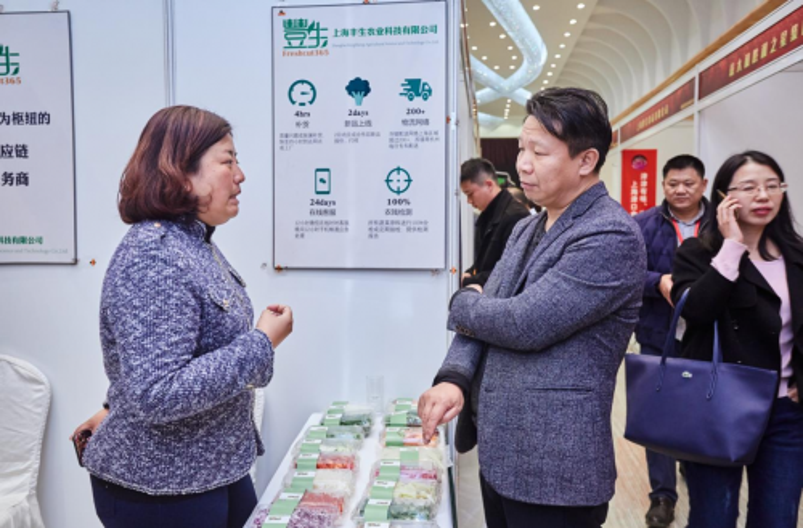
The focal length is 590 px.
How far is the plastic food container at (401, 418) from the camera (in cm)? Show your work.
Opposite edges: (385, 419), (420, 419)
Real size ≈ 13.7 cm
Size in pixels = 420 - 385 = 35 px
Distance from the camera = focal length · real size / size in pixels = 590 · 13.7 / 35 = 230.9 cm
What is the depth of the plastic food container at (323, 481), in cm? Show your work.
Opposite edges: (285, 479), (354, 486)
Real size ≈ 21.5 cm
Size in pixels = √((354 - 285)² + (486 - 479)²) = 69 px
Distance from the camera = focal length · real size / size in pixels = 590 · 21.5 / 69 = 183.8 cm
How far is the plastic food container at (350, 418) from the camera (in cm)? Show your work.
Opposite edges: (326, 411), (372, 422)
Real size ≈ 18.7 cm
Size in pixels = √((372 - 326)² + (422 - 411)²) = 47 px
Distance from the camera = focal length · real size / size in pixels = 590 · 18.7 / 47 = 234.7 cm
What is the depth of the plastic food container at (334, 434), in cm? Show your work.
Opposite edges: (304, 433), (364, 434)
Real size ≈ 22.4 cm
Size in pixels = √((364 - 304)² + (434 - 433)²) = 60 px
Distance from the camera = focal length · real size / size in pixels = 590 · 22.4 / 60 = 220.3 cm
